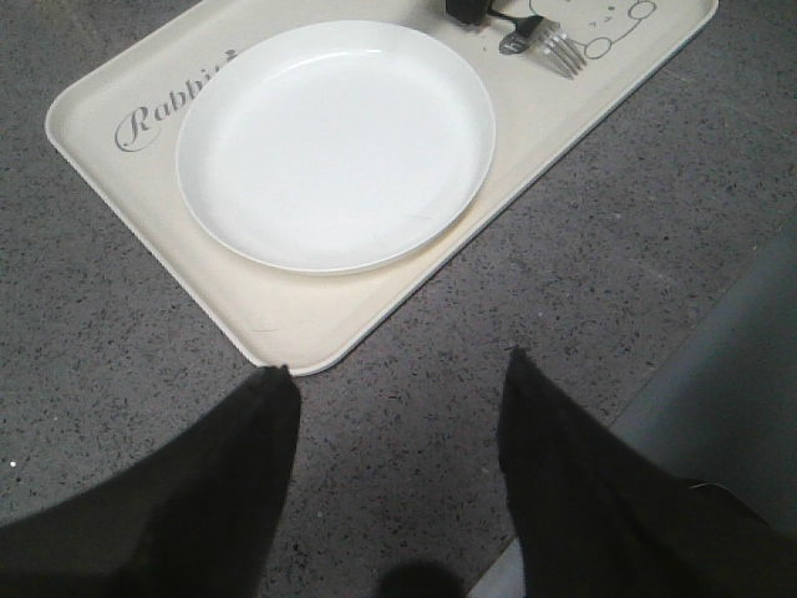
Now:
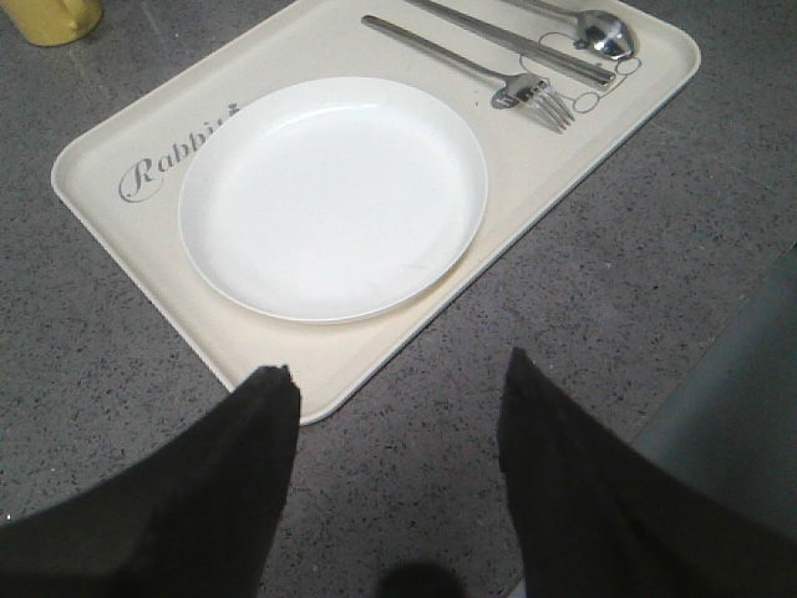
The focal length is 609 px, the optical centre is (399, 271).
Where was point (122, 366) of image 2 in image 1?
[123, 317]
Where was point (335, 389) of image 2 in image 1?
[339, 340]
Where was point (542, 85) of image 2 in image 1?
[552, 29]
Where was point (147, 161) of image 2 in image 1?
[143, 109]
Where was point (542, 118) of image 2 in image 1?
[553, 64]
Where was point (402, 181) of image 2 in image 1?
[407, 129]
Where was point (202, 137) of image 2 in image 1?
[199, 85]
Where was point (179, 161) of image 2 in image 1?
[176, 109]
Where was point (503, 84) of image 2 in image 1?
[512, 27]
